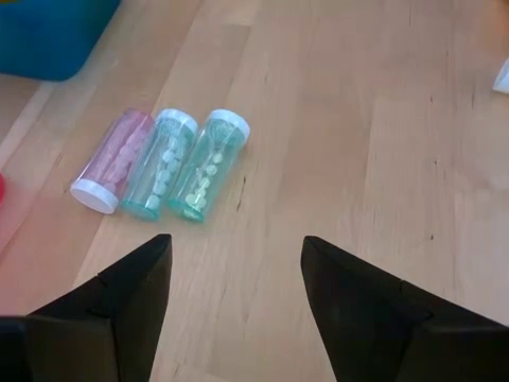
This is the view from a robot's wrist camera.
Tap the teal-tinted bottle @ <223, 137> on its side nearest the pale round cap @ <91, 194>. Does it scoot right or left as the camera sees it?
A. left
B. right
Answer: B
Where would you grab the pale round cap @ <91, 194>, its left or right side, to pull it in toward the middle of the image?
A. left
B. right
Answer: B
